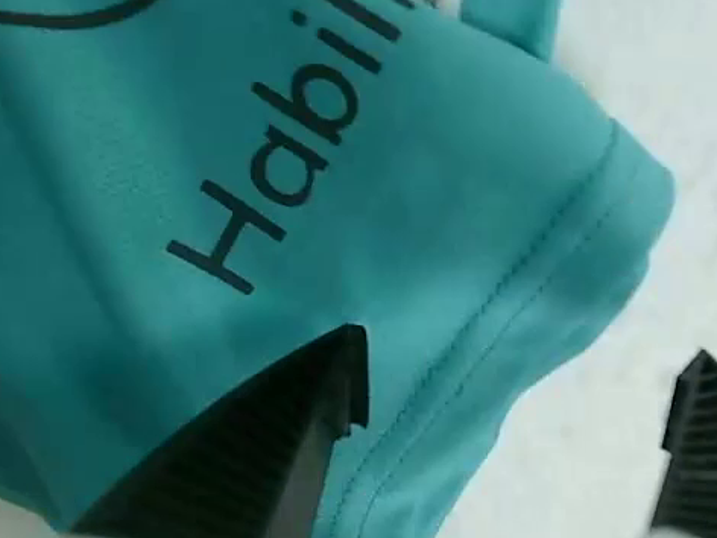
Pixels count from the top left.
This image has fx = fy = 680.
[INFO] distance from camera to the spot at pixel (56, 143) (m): 0.141
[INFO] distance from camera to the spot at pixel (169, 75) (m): 0.139
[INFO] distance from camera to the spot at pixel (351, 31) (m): 0.134
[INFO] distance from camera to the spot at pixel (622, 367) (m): 0.162
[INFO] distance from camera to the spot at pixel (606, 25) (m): 0.141
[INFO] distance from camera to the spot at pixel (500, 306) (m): 0.144
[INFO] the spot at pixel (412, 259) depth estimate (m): 0.144
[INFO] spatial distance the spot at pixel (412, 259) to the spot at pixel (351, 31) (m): 0.047
